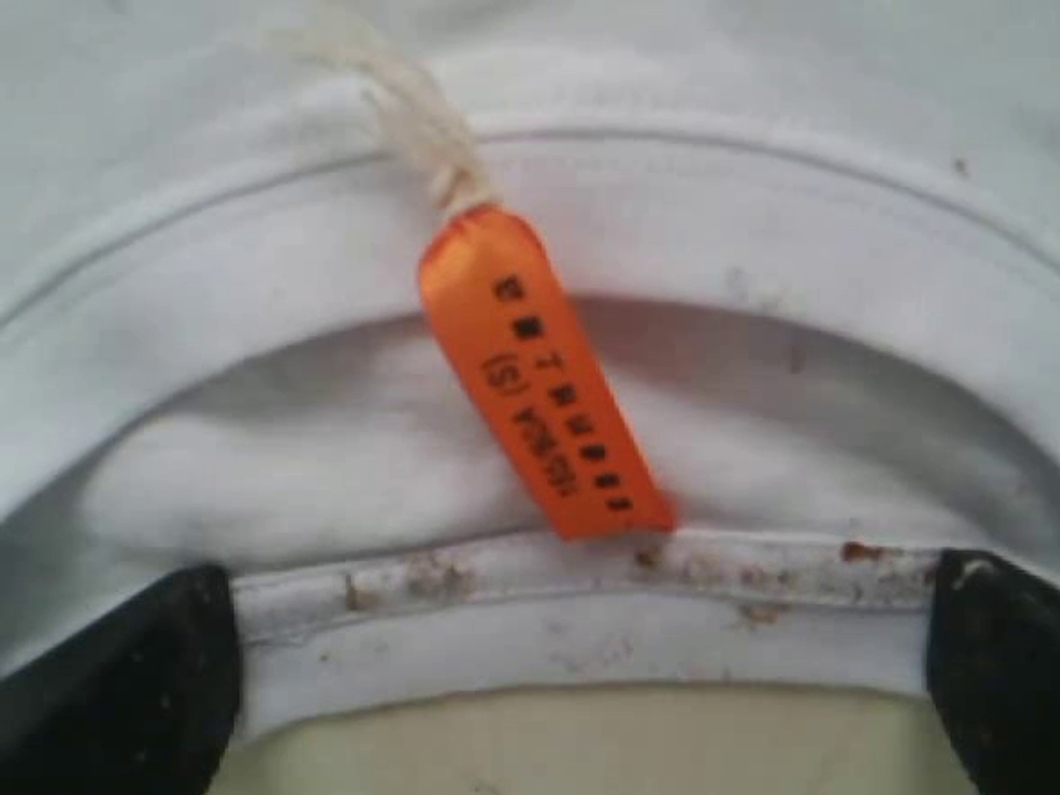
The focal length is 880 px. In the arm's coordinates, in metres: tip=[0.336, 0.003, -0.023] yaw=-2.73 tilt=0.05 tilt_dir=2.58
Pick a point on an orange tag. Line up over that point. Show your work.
Orange tag: at (501, 315)
Where the gripper would land: (584, 627)
Error right in the picture ≈ -0.009 m
Error up in the picture ≈ 0.049 m
Picture right, in the arm's axes = (cos(yaw), sin(yaw)) = (cos(-2.73), sin(-2.73)) = (-0.916, -0.400)
Picture up, in the arm's axes = (-sin(yaw), cos(yaw)) = (0.400, -0.916)
Move = error right × picture right + error up × picture up = -0.009 × (-0.916, -0.400) + 0.049 × (0.400, -0.916) = (0.028, -0.041) m
New position = tip + move = (0.336, 0.003) + (0.028, -0.041) = (0.364, -0.038) m
Distance to move = √(0.028² + (-0.041)²) = 0.050 m
Lined up already (within 0.02 m)? 0.050 ≥ 0.02, so no
